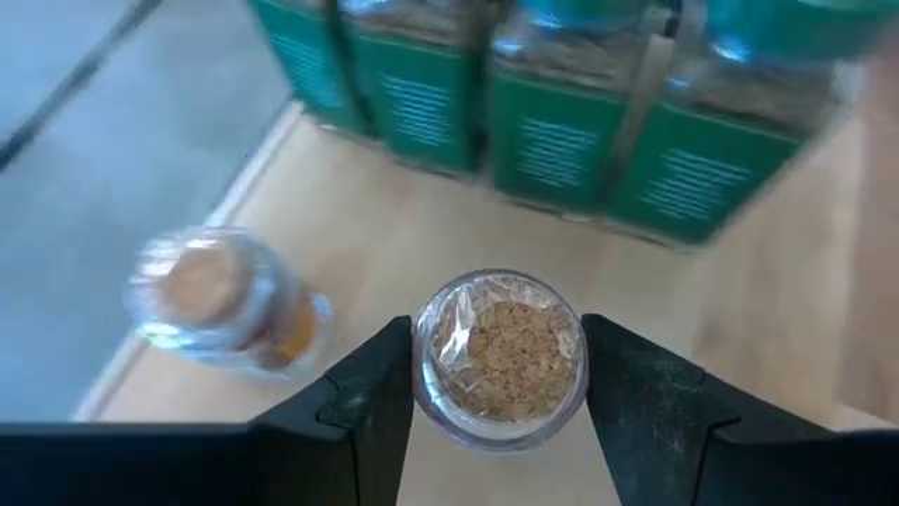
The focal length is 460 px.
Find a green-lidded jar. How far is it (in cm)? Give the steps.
Location: (750, 99)
Endpoints: (666, 84), (800, 148)
Span in pixels = sqrt((800 - 666)^2 + (148 - 84)^2) = 148 px
Actual span: about 3.7 cm
Distance = focal length * actual span / span in pixels = 460 * 3.7 / 148 = 11.5 cm
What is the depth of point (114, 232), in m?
1.139
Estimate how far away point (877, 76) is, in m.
0.254
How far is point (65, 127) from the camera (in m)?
1.289
